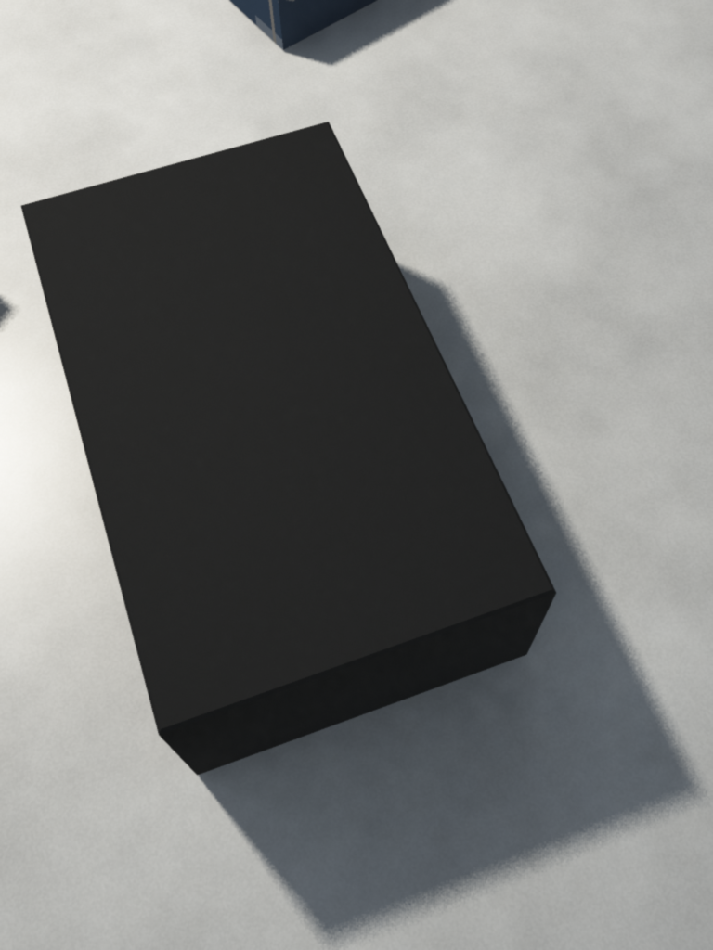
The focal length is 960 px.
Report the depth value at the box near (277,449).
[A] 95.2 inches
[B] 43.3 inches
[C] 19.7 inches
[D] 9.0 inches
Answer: D
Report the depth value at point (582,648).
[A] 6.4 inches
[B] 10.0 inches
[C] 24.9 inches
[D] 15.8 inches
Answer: B
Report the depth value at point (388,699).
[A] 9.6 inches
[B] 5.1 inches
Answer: A
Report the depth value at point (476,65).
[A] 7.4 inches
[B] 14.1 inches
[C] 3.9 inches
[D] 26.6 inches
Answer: B
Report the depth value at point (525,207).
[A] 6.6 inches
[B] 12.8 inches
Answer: B
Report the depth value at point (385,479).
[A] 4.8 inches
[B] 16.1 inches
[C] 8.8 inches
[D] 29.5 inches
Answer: C
